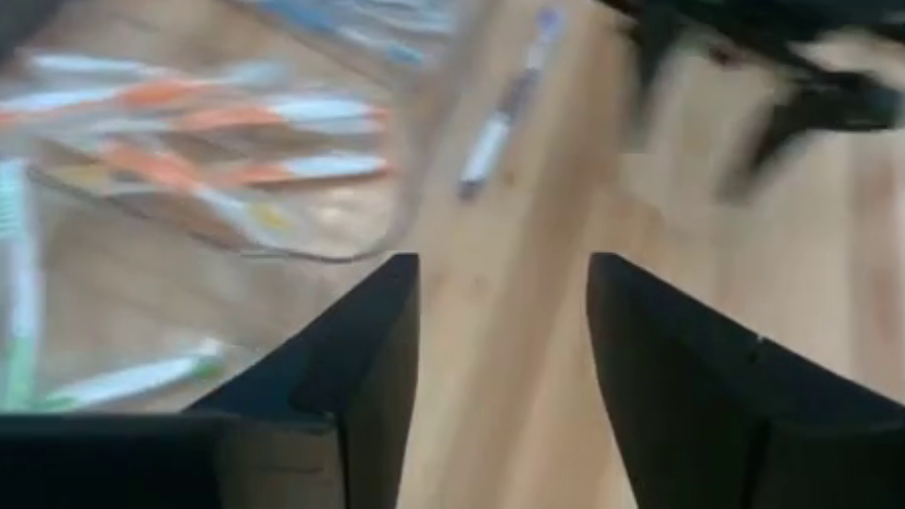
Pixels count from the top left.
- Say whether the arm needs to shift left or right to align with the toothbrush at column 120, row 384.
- Hmm, left.
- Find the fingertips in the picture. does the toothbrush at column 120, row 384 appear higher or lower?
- In the picture, the toothbrush at column 120, row 384 appears lower than the fingertips.
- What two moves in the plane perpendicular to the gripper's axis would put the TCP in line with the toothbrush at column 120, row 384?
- It's 161mm left and 136mm down in the gripper's frame.
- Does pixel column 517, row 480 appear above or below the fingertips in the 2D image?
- In the 2D image, pixel column 517, row 480 is below the fingertips.
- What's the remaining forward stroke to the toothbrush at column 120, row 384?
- 143mm or so.
